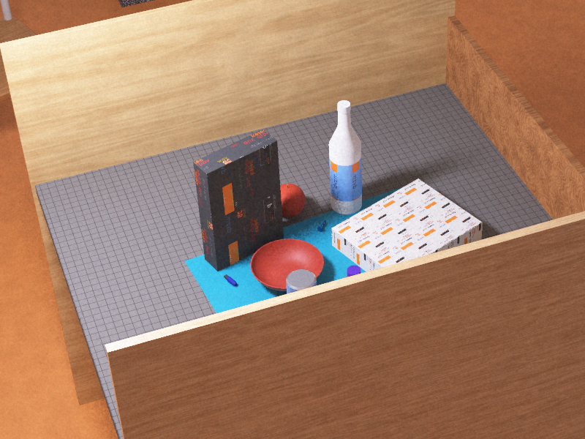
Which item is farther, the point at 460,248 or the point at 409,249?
the point at 409,249

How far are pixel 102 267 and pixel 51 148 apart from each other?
1.253ft

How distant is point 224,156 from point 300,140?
1.792 feet

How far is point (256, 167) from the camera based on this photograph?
3.05 metres

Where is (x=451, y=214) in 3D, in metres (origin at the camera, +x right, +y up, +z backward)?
(0.374, 0.013, -3.188)

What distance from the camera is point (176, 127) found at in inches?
136.77

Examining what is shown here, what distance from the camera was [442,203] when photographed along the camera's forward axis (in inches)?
126.76

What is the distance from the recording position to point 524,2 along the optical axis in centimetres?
552.3

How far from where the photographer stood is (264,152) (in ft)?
9.97

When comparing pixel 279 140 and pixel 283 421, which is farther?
pixel 279 140

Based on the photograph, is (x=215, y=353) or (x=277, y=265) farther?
(x=277, y=265)

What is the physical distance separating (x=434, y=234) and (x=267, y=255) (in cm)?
39.1

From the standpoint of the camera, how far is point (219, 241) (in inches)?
122.20

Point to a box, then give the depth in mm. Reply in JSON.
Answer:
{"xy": [239, 199], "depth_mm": 3071}

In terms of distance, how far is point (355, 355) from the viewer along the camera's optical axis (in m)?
2.57

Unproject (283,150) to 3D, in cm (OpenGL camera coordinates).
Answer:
(-2.4, 17.8, -349.5)

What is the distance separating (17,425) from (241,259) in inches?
44.13

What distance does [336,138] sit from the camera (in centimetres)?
316.8
